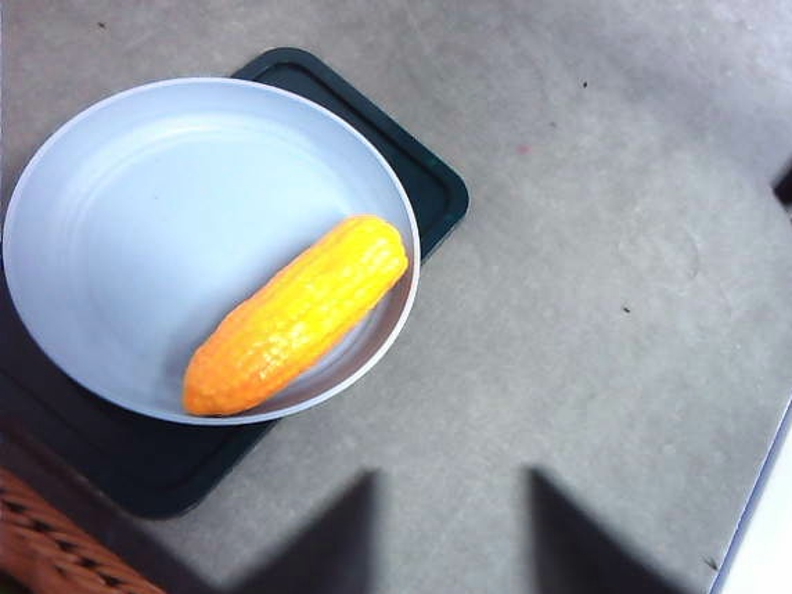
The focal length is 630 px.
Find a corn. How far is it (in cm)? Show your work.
Position in the image: (298, 315)
Opposite edges: (187, 410), (398, 232)
Size in pixels = √((398 − 187)² + (410 − 232)²) = 276 px
True size ≈ 13.7 cm
Depth = focal length × true size ÷ size in pixels = 630 × 13.7 ÷ 276 = 31.3 cm
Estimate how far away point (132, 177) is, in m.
0.353
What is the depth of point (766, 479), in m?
0.404
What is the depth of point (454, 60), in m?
0.464
